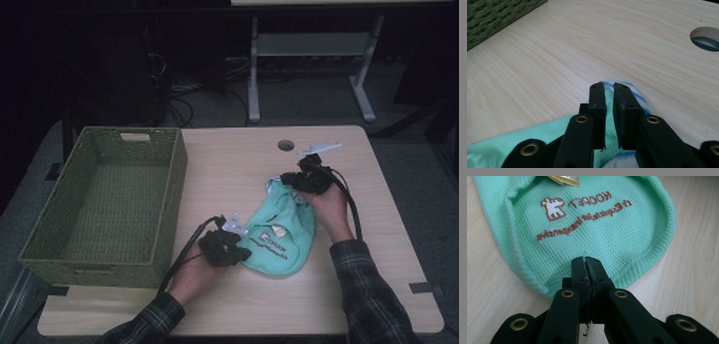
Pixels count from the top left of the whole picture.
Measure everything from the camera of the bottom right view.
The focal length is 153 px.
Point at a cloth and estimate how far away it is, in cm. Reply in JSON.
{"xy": [587, 221], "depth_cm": 11.0}
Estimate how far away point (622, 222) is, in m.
0.12
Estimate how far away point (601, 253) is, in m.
0.10
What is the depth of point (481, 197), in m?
0.13
